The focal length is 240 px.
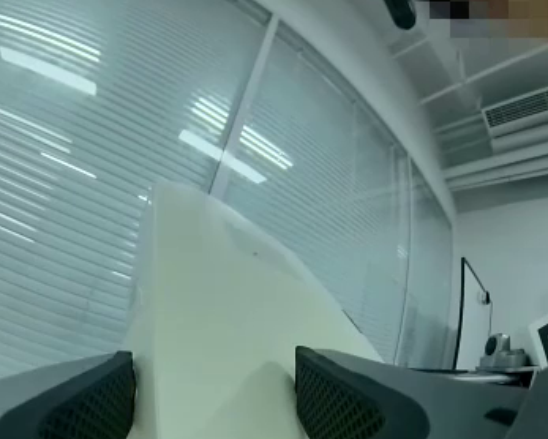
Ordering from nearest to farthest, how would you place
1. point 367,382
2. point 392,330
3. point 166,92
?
1. point 367,382
2. point 166,92
3. point 392,330

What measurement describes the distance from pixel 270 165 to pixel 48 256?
0.59 meters

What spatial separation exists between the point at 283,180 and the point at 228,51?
0.45 metres

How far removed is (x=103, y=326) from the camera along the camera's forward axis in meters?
0.34

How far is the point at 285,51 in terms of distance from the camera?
0.86 m

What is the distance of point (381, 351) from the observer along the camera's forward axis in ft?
3.13

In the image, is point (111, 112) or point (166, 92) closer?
point (111, 112)

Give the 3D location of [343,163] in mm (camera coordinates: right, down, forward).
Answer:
(272, -215, 942)

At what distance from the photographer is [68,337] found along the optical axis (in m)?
0.29

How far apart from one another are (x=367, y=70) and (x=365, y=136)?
1.722 feet

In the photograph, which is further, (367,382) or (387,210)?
(387,210)

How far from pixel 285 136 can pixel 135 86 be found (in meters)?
0.46

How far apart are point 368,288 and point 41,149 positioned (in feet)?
3.59

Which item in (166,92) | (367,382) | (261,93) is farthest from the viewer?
(261,93)

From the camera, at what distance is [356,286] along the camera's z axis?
0.87 meters

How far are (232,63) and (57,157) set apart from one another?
0.57 metres

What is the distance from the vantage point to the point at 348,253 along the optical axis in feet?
2.83

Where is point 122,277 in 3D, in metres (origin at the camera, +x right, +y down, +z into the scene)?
(-0.283, 0.110, 0.381)

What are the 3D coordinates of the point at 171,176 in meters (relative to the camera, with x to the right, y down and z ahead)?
(-0.218, -0.098, 0.481)

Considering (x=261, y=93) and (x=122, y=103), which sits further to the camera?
(x=261, y=93)

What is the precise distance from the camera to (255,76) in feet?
2.26

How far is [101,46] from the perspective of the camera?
0.41m

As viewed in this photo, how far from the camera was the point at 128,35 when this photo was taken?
45.6 centimetres
